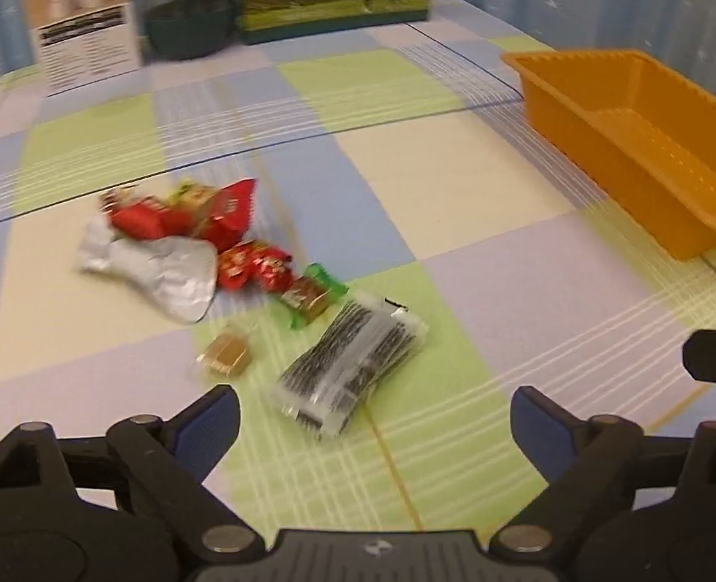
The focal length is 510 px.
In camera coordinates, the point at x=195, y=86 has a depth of 0.516 m.
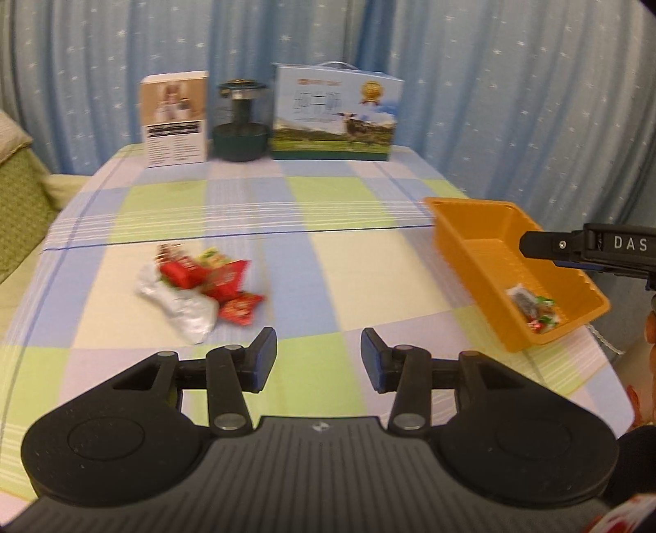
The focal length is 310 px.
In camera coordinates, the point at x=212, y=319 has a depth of 0.291 m.
